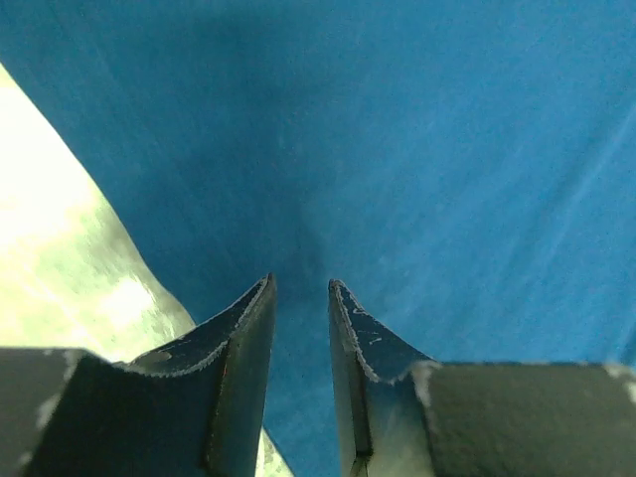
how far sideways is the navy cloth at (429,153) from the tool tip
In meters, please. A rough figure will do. Right: 0.05 m.
